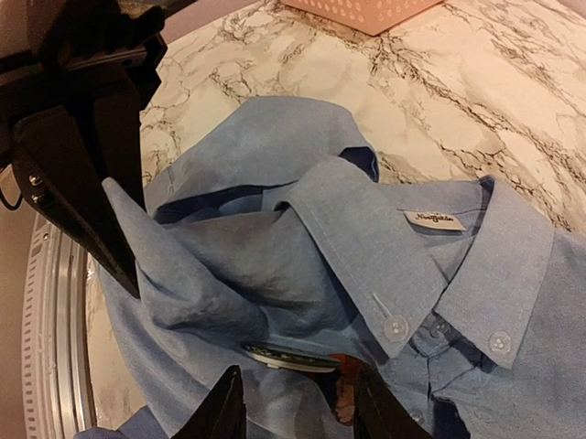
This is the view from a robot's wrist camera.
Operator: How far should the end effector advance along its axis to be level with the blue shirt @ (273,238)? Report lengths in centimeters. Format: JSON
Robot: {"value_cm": 4.5}
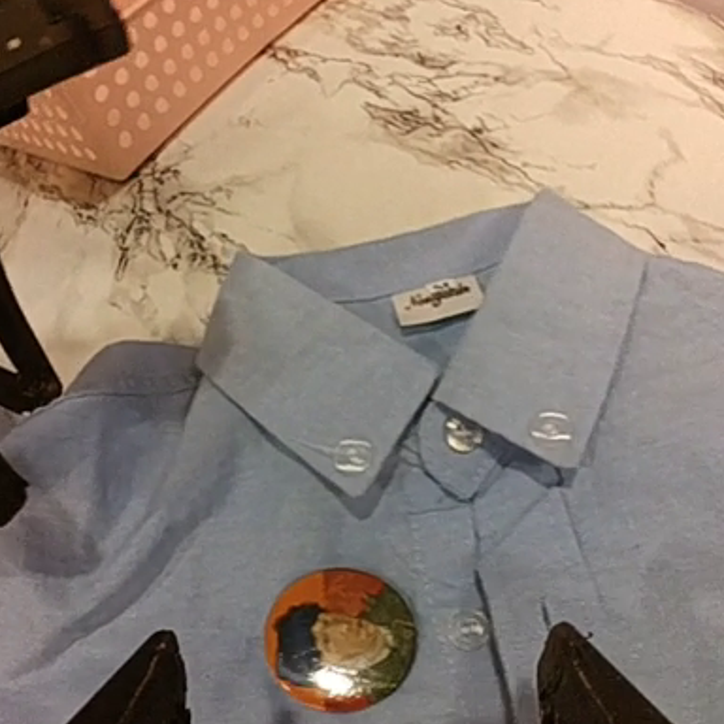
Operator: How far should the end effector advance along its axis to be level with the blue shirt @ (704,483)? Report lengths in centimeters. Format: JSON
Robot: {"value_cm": 6.5}
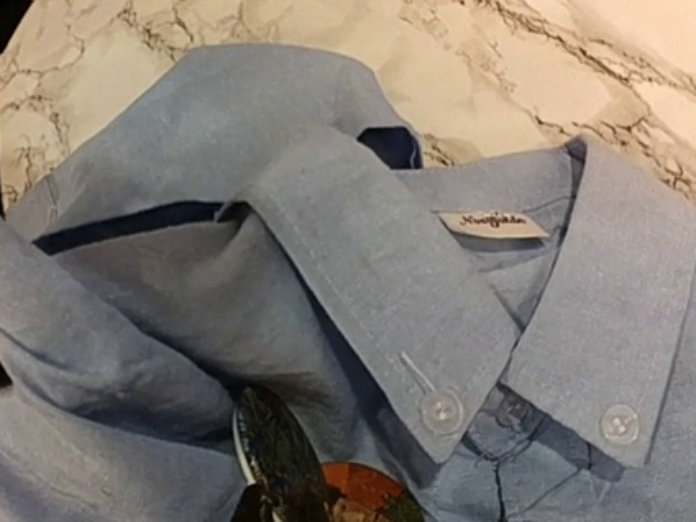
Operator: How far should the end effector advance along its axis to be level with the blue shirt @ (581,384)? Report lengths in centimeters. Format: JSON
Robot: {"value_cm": 3.6}
